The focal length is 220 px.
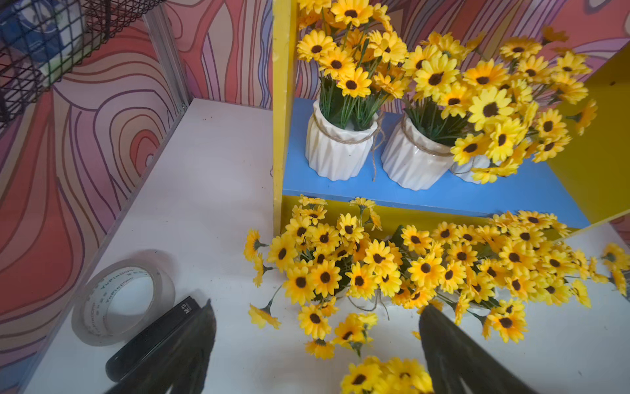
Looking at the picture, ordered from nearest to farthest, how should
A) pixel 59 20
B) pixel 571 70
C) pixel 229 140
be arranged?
pixel 59 20
pixel 571 70
pixel 229 140

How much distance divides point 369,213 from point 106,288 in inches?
14.94

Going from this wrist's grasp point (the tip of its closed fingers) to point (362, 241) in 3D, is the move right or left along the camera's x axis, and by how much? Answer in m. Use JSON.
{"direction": "right", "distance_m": 0.059}

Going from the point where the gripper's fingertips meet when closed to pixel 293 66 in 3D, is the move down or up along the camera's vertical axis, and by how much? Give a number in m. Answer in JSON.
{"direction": "up", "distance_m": 0.169}

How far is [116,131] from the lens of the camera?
40.6 cm

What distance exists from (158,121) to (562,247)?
803 mm

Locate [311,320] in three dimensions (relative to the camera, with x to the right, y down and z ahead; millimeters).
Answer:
(-5, 128, 236)

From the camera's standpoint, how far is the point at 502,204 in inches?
13.43

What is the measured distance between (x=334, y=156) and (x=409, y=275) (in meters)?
0.159

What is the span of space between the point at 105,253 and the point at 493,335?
0.648 metres

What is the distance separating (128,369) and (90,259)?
0.234 metres

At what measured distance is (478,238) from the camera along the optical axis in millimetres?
306

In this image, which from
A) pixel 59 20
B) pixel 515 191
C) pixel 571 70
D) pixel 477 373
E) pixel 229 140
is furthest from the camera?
pixel 229 140

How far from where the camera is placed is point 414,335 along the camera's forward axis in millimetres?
346

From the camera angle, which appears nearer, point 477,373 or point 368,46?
point 477,373

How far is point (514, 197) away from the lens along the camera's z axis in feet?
1.161

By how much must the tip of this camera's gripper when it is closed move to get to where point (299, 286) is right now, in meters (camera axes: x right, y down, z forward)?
(-0.017, 0.041, 0.137)

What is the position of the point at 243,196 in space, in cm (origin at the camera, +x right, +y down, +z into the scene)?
(-14.5, 0.5, 44.2)

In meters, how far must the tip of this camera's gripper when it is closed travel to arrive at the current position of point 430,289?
0.210

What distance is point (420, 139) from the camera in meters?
0.273

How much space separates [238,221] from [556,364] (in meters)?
0.584

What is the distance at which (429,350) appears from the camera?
0.088 meters

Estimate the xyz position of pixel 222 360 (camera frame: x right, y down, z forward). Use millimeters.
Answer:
(-127, 213, 299)

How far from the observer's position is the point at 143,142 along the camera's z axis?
0.479m

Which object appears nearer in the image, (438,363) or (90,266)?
(438,363)

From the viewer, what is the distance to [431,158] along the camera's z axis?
0.279 m

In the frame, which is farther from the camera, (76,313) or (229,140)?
(229,140)
